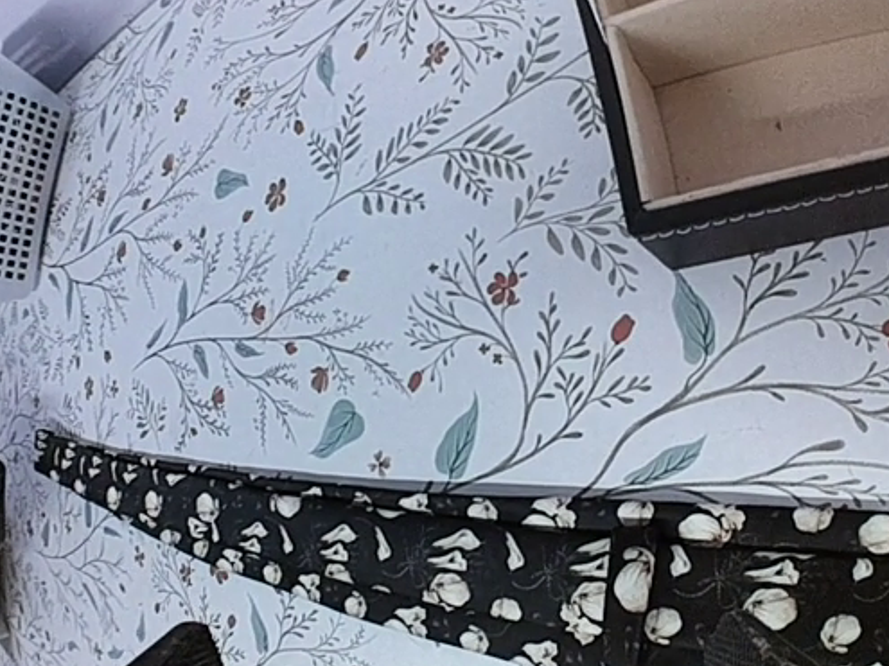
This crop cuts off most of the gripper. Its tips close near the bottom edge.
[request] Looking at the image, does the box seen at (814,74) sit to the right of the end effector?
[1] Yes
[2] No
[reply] [1]
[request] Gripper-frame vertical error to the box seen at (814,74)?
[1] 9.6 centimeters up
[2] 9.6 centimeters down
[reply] [1]
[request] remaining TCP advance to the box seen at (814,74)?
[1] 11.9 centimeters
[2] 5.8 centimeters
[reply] [1]
